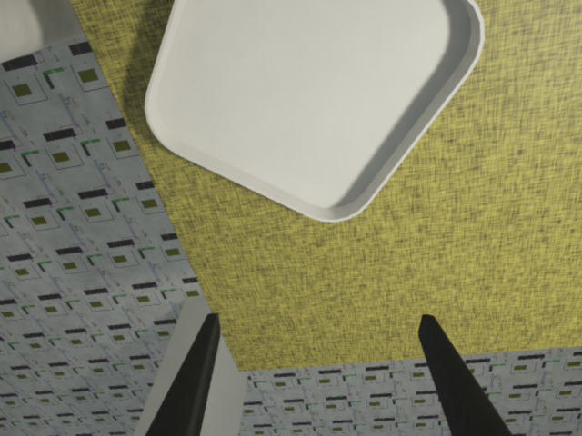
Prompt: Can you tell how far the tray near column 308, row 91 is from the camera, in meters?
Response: About 0.398 m

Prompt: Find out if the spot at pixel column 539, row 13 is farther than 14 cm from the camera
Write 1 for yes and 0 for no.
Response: 1

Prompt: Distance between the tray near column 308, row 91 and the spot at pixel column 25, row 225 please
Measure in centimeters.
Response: About 154.4 cm

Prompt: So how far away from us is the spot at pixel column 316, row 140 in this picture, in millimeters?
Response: About 428 mm

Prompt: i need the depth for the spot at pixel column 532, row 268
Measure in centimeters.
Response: About 51.4 cm

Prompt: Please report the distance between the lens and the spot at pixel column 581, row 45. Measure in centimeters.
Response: About 36.3 cm

